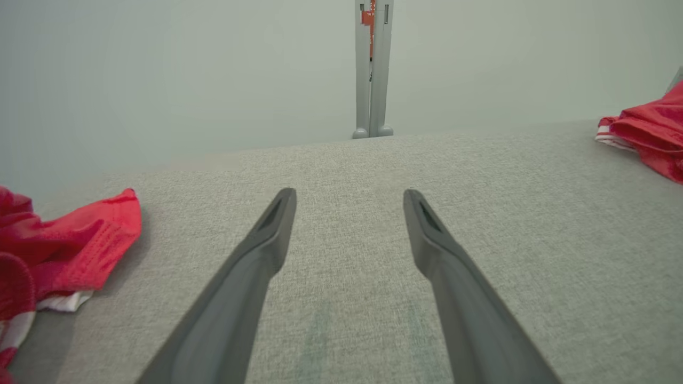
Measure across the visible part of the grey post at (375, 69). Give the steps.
Physical size ≈ 7.4 cm
Opposite edges: (356, 69), (388, 69)
Size in the image = 388 - 356 = 32 px
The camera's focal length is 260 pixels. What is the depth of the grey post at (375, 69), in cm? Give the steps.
Distance from the camera = focal length × physical size / size in the image = 260 × 7.4 / 32 = 60.1 cm
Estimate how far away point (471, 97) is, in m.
0.654
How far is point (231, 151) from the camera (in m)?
0.619
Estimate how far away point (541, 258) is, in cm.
16.1
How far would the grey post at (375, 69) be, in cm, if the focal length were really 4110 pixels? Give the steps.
Distance from the camera = focal length × physical size / size in the image = 4110 × 7.4 / 32 = 950.4 cm
